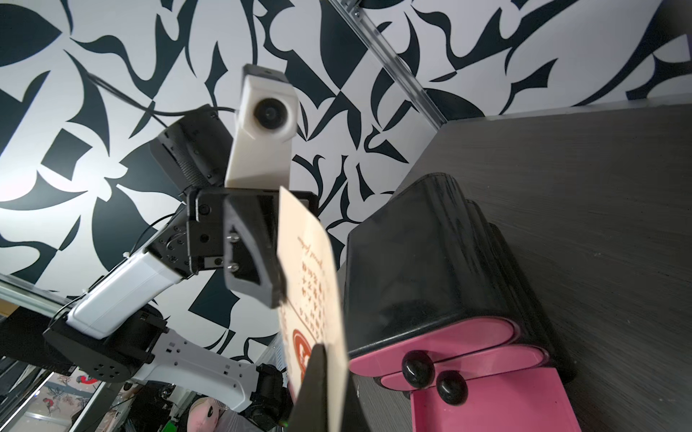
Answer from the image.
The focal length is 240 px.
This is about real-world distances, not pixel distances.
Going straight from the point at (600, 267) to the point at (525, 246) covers 86 millimeters.
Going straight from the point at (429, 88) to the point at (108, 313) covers 823 millimeters.
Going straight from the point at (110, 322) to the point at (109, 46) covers 523 millimeters.
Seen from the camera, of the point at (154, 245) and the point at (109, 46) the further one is the point at (109, 46).
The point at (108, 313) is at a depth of 333 millimeters.
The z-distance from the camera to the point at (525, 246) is 367 millimeters.
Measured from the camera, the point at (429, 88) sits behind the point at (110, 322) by 348 millimeters.
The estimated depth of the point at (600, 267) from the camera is 287 millimeters.
